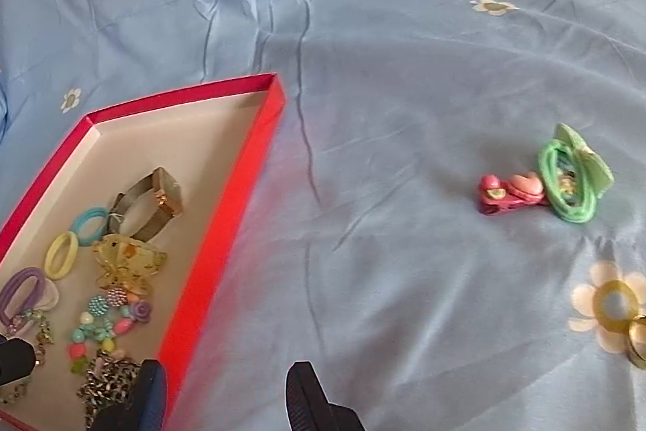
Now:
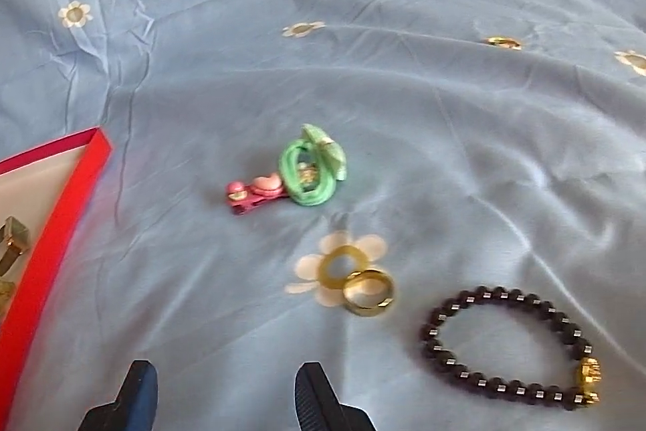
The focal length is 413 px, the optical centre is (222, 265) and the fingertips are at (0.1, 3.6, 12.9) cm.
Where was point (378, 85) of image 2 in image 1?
[612, 95]
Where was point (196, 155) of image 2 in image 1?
[407, 128]
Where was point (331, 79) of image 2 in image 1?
[561, 74]
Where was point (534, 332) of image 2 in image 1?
out of view
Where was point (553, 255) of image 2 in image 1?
out of view
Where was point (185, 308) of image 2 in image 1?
[452, 332]
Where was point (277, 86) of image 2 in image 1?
[500, 67]
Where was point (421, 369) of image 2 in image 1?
out of view
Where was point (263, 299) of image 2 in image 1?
[549, 334]
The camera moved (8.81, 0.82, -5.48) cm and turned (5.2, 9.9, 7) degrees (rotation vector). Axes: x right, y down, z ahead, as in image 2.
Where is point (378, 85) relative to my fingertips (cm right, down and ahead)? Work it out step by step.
Same point in image 1: (612, 95)
Lens distortion: too large to triangulate
Depth by eye ≈ 25.4 cm
Right of the camera ≈ 10.9 cm
Down from the camera ≈ -12.5 cm
Offset = (right, down, depth) - fingertips = (10.9, -12.5, 25.4) - (0.1, 3.6, 12.9) = (10.8, -16.1, 12.5) cm
Would the fingertips close on that exact spot? no
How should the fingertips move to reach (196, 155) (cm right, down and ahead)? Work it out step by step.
Same point in image 1: (407, 128)
Lens distortion: too large to triangulate
Depth by eye ≈ 31.7 cm
Right of the camera ≈ -2.0 cm
Down from the camera ≈ -8.6 cm
Offset = (right, down, depth) - fingertips = (-2.0, -8.6, 31.7) - (0.1, 3.6, 12.9) = (-2.1, -12.2, 18.8) cm
Would the fingertips close on that exact spot? no
